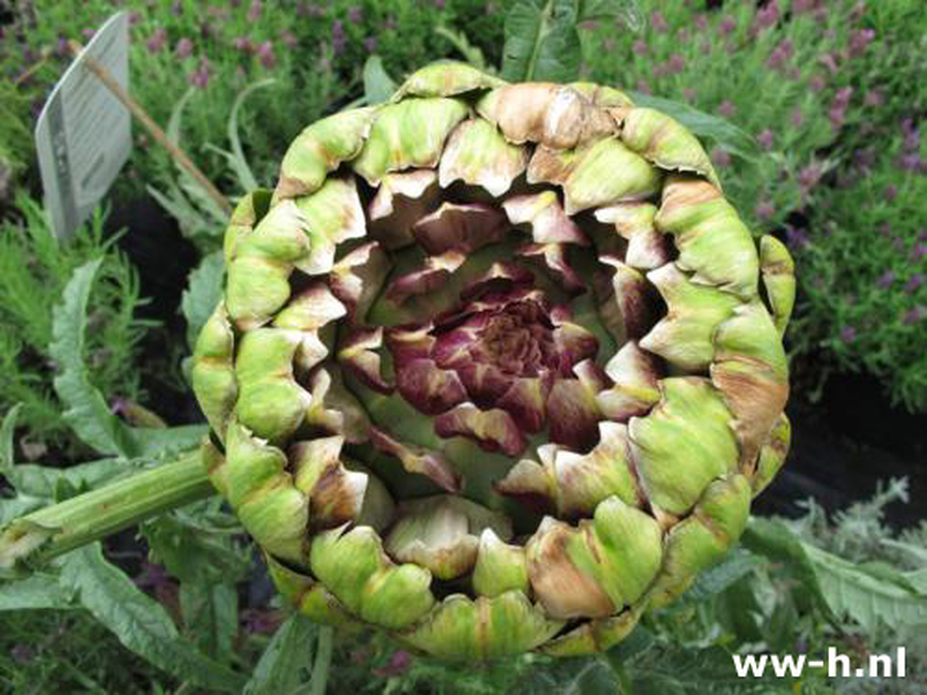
The artichoke at (494, 364) measures 12.4 cm across.
The range from the camera to the purple center of artichoke at (497, 367) is 36.8 cm.
Edge to edge, the purple center of artichoke at (497, 367) spans 4.3 cm.
